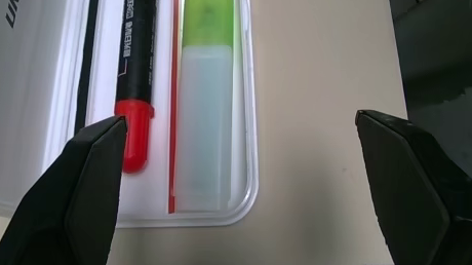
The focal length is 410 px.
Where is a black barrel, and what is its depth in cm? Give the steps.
Location: (134, 60)
Opposite edges: (122, 25), (154, 27)
Span in the image = sqrt((154 - 122)^2 + (27 - 25)^2) = 32 px
True span: about 1.7 cm
Distance from the camera = focal length * true span / span in the image = 410 * 1.7 / 32 = 21.8 cm
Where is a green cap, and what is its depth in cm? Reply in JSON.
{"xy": [208, 19], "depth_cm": 21.5}
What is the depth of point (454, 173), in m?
0.085
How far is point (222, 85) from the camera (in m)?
0.203
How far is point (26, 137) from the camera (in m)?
0.164
